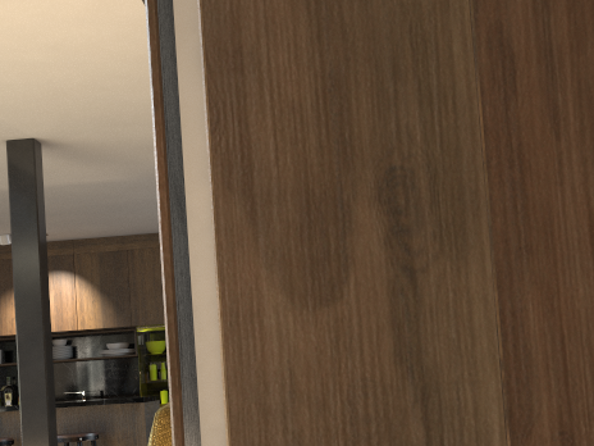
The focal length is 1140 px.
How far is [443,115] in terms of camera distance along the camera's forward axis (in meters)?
1.26

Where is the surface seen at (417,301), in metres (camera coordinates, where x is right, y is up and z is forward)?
(0.13, -0.09, 1.24)

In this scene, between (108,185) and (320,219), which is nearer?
(320,219)

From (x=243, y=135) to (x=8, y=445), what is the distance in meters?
7.66

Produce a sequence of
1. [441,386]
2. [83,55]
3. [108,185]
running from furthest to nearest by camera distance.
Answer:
[108,185] → [83,55] → [441,386]

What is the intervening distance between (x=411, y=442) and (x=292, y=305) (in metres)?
0.20

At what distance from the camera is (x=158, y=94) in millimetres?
1296

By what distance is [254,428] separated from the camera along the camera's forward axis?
1230 millimetres

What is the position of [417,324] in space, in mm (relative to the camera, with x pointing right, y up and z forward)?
(131, -111, 1236)

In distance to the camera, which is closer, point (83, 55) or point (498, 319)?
point (498, 319)

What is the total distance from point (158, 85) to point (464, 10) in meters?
0.35

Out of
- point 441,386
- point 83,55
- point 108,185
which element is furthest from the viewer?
point 108,185

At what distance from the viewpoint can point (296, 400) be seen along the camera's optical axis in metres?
1.23

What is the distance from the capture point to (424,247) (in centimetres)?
125

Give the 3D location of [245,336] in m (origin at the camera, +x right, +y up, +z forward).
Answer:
(-0.06, -0.12, 1.24)

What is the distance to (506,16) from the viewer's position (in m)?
1.27

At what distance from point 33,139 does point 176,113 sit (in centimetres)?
569

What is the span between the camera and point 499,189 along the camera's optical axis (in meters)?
1.25

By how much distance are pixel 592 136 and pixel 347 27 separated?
29cm

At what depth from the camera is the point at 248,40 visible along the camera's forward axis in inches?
50.6

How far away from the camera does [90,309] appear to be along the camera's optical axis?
11.8m

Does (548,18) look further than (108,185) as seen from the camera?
No

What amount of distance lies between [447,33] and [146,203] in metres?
8.68
